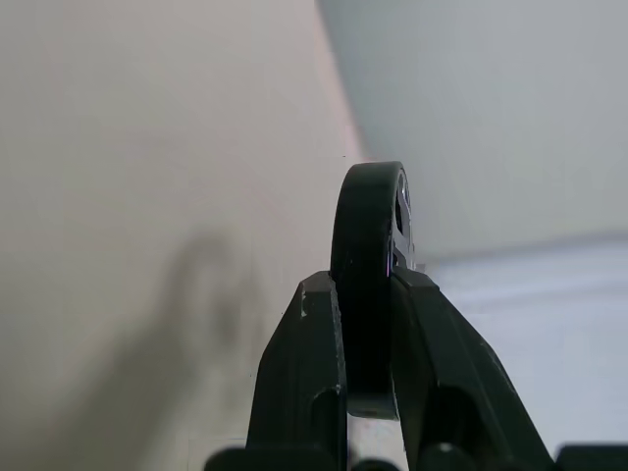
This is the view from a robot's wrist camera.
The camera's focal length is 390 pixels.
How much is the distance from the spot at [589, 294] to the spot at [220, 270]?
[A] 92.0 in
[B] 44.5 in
[B]
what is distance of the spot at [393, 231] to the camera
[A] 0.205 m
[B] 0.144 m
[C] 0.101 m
[C]
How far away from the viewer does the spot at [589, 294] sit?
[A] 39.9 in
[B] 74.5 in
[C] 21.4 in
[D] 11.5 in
[A]
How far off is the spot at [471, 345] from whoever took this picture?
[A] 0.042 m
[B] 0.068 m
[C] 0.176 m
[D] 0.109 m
[B]
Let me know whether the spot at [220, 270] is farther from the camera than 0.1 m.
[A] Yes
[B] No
[A]
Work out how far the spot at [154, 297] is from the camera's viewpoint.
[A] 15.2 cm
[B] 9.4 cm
[A]
